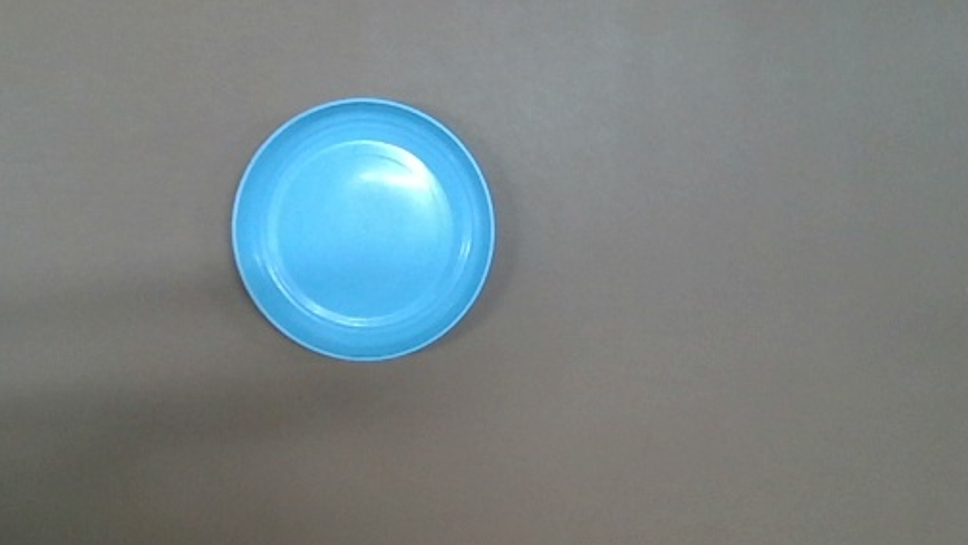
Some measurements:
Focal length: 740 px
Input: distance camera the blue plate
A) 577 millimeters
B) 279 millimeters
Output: A) 577 millimeters
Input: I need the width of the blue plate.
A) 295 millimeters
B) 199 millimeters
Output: B) 199 millimeters
